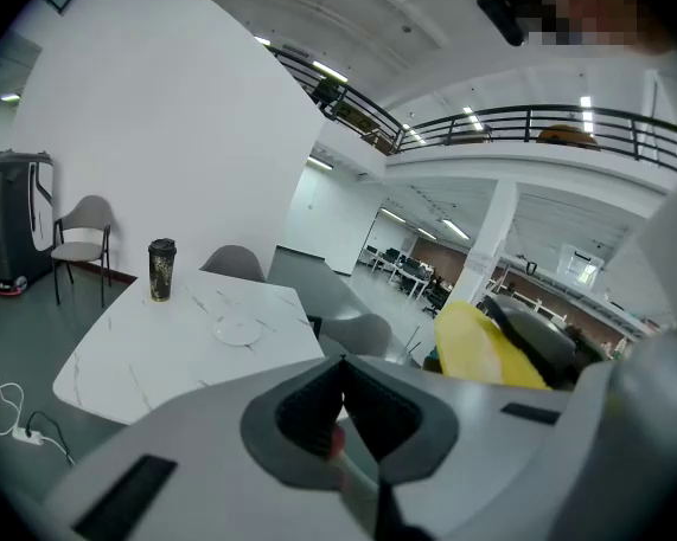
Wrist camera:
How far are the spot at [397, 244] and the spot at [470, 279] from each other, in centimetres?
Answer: 368.0 cm
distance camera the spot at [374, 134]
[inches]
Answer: 125.4 in
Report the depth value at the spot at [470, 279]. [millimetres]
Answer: 1613 mm
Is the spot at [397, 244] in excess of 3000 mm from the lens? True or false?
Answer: True
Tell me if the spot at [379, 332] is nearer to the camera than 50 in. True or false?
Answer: True
